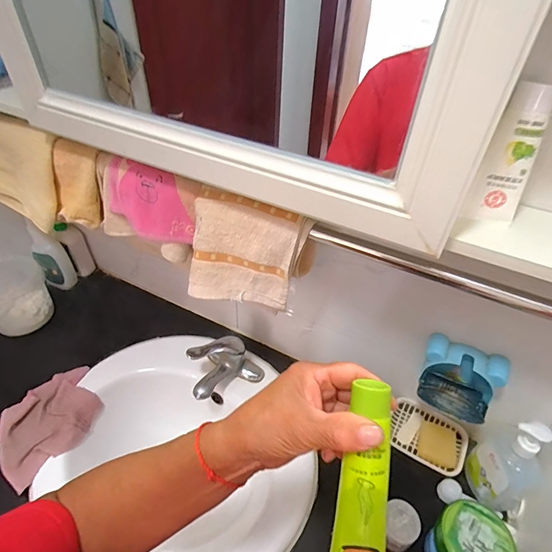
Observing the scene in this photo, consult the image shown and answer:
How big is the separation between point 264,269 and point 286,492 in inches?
15.08

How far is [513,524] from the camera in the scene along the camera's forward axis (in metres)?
0.602

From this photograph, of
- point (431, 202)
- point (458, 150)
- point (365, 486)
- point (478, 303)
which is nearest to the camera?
point (365, 486)

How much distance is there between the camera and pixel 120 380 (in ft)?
2.517

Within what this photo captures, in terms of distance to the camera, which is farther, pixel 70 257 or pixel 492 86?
pixel 70 257

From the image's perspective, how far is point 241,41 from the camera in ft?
5.129

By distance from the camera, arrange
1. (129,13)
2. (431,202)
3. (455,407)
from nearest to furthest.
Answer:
1. (431,202)
2. (455,407)
3. (129,13)

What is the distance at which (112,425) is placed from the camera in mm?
765

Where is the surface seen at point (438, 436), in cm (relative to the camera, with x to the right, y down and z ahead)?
(29.4, 29.0, 68.0)

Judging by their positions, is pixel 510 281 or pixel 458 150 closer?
pixel 458 150

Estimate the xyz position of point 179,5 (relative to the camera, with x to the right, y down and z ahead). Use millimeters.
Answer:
(-316, -881, 1210)

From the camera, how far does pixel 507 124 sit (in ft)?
1.112

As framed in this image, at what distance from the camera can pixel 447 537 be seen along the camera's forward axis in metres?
0.502

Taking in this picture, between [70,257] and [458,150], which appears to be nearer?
[458,150]

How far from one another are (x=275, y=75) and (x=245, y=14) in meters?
0.325

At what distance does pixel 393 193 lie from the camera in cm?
35.6

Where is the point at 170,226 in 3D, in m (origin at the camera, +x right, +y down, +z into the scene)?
(-0.156, -0.073, 0.548)

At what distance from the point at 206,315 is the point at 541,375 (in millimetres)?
670

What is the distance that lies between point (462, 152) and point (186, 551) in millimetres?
653

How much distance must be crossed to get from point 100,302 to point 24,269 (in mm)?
195

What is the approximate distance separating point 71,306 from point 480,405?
3.082 ft

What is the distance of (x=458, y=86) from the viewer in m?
0.277

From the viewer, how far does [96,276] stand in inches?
40.14
